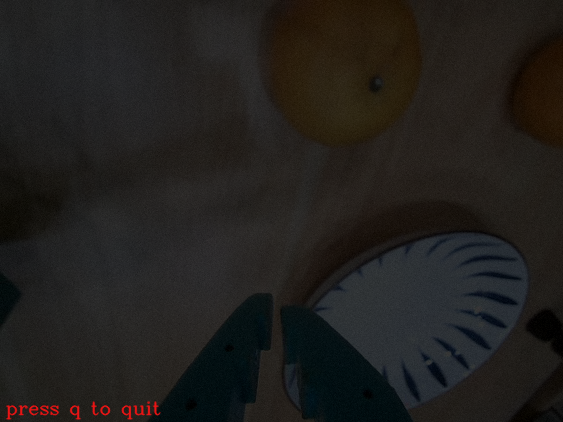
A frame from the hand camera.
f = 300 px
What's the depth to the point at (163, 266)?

The depth is 188 mm.

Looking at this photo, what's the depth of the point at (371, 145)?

It's about 187 mm away.

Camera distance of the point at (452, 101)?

It's 188 mm away.

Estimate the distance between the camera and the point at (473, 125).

Around 200 mm.

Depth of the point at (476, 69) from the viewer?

Around 181 mm.

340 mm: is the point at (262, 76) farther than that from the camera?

no

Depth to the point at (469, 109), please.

194 mm or so.

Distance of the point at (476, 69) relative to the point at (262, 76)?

Close to 133 mm.

